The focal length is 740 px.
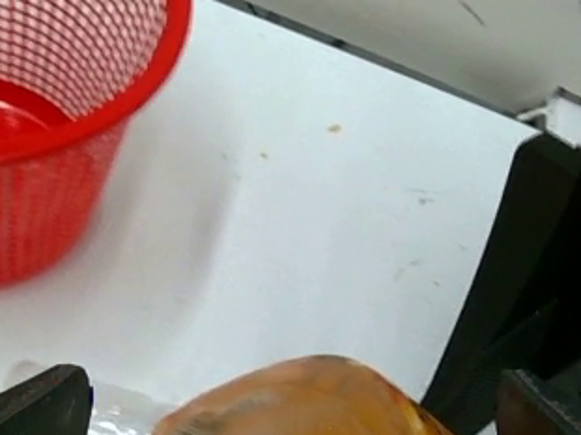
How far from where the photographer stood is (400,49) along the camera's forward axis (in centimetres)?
80.6

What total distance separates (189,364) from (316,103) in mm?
293

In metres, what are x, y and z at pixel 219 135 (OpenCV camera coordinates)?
(-0.061, -0.070, 0.655)

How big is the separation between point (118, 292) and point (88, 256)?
0.036 metres

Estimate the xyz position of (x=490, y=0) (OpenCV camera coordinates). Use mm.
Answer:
(195, -210, 734)

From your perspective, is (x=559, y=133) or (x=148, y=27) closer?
(x=148, y=27)

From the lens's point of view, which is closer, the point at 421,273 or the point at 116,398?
the point at 116,398

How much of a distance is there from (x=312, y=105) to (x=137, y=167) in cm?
18.5

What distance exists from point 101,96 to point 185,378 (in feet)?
0.689

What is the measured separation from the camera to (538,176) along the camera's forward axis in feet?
0.643

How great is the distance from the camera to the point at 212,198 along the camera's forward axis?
618mm

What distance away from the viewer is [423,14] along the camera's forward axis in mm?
765

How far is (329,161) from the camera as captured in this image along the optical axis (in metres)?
0.676

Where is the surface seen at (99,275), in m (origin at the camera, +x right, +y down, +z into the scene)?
(-0.143, 0.044, 0.555)

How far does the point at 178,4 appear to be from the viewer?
0.417 metres

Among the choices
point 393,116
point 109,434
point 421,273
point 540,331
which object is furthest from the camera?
point 393,116

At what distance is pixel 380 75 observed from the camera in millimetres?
755

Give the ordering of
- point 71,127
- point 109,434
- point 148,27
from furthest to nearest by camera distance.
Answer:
point 109,434
point 148,27
point 71,127

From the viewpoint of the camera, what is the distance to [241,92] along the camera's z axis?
69.0 centimetres

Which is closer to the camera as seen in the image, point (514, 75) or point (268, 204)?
point (268, 204)

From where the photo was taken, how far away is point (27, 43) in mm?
560

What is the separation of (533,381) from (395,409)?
0.025 meters

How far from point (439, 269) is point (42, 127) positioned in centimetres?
35.2
